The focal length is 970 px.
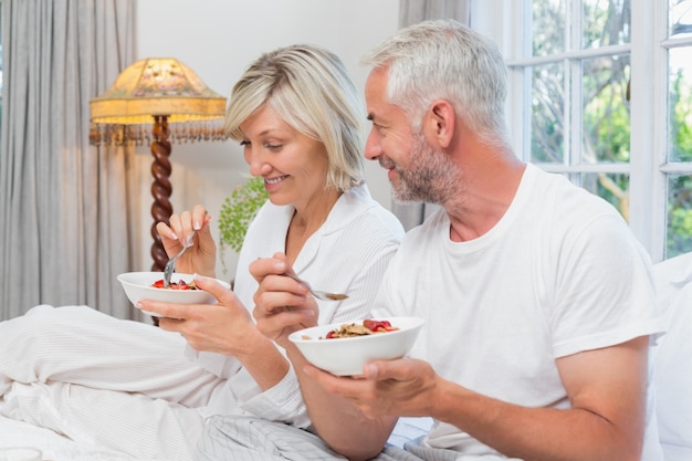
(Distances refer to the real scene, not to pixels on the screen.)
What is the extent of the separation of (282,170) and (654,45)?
5.40ft

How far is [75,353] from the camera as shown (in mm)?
2172

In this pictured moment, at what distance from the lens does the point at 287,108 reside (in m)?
2.15

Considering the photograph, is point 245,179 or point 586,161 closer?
point 586,161

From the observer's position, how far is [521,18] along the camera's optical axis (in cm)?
384

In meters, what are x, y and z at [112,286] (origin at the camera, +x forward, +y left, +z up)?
(4.57, 1.10, -0.27)

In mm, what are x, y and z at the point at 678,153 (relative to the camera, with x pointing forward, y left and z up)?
(3197, -1098, 256)

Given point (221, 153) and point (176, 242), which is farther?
point (221, 153)

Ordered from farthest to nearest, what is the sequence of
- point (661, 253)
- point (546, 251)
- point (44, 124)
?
1. point (44, 124)
2. point (661, 253)
3. point (546, 251)

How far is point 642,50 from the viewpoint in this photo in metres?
3.25

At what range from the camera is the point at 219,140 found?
4.82 metres

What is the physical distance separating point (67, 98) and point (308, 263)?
8.90 feet

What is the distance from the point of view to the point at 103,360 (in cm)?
218

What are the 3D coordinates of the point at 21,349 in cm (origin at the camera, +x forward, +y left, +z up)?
(217, 73, -27)

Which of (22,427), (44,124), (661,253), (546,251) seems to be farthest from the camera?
(44,124)

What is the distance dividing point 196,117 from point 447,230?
2.67 metres

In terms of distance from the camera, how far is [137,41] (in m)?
4.64

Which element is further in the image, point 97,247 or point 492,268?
point 97,247

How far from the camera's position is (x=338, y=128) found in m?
2.17

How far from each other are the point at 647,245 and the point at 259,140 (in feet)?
5.29

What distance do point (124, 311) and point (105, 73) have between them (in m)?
1.12

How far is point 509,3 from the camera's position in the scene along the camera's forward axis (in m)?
3.86

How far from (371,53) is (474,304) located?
0.49 meters
